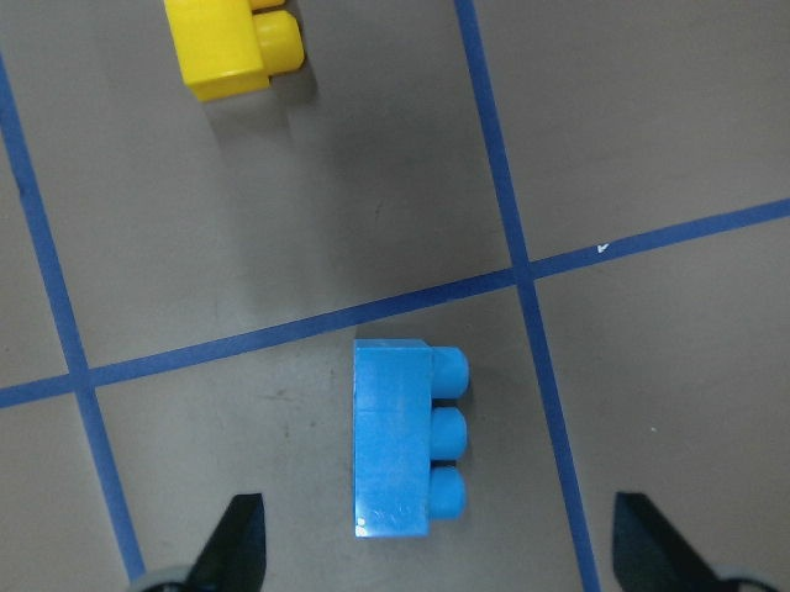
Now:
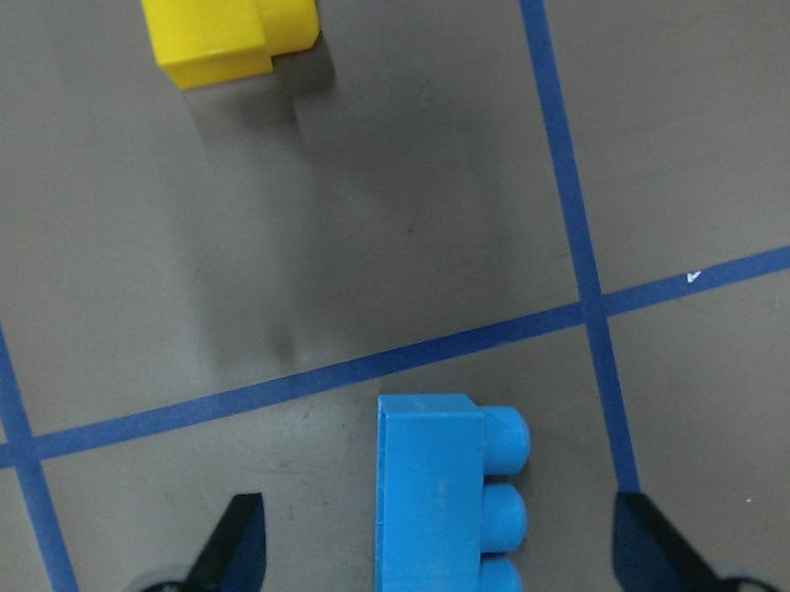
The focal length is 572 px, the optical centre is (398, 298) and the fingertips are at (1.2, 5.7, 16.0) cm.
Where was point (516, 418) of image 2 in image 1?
[458, 355]
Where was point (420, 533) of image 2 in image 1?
[383, 440]
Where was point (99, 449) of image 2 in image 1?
[138, 379]
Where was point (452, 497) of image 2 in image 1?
[407, 413]
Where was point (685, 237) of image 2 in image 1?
[596, 217]
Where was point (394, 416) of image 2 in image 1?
[362, 349]
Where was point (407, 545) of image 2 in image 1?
[374, 450]
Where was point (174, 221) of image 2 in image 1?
[196, 204]
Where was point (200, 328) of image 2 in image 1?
[216, 286]
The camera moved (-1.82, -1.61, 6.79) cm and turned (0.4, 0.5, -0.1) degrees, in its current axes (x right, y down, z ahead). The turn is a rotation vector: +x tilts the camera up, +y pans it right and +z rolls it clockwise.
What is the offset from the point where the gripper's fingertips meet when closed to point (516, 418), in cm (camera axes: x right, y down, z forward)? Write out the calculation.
In image 1: (458, 355)
Lens distortion: small
With the camera's turn undone = (458, 355) rotated by (-0.4, -0.5, 0.1) degrees = (453, 359)
Shift in x = 453 - 516 = -63 px
Pixels from centre = 453 - 398 = 55 px
Depth = (focal length * move right - pixels from centre * move ahead) / shift = (572 * (-1.82) - 55 * 6.79) / (-63) = (-1041.04 - 373.45) / (-63) = -1414.49 / (-63) = 22.5 cm
Right of the camera = (x - centre x) * depth / focal length = (516 - 398) * 22.5 / 572 = 4.6 cm
Down from the camera = (y - centre y) * depth / focal length = (418 - 298) * 22.5 / 572 = 4.7 cm
From the fingertips = (right, down, depth) - fingertips = (4.6, 4.7, 22.5) - (1.2, 5.7, 16.0) = (3.4, -1.0, 6.5) cm
If I closed now, would that point be between the fingertips? no
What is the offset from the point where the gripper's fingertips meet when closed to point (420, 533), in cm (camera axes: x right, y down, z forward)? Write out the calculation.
In image 1: (383, 440)
Lens distortion: small
With the camera's turn undone = (383, 440) rotated by (-0.4, -0.5, 0.1) degrees = (378, 444)
Shift in y = 444 - 533 = -89 px
Pixels from centre = 444 - 298 = 146 px
Depth = (focal length * move down - pixels from centre * move ahead) / shift = (572 * (-1.61) - 146 * 6.79) / (-89) = (-920.92 - 991.34) / (-89) = -1912.26 / (-89) = 21.5 cm
Right of the camera = (x - centre x) * depth / focal length = (420 - 398) * 21.5 / 572 = 0.8 cm
Down from the camera = (y - centre y) * depth / focal length = (533 - 298) * 21.5 / 572 = 8.8 cm
From the fingertips = (right, down, depth) - fingertips = (0.8, 8.8, 21.5) - (1.2, 5.7, 16.0) = (-0.4, 3.1, 5.5) cm
If I closed now, would that point be between the fingertips? no
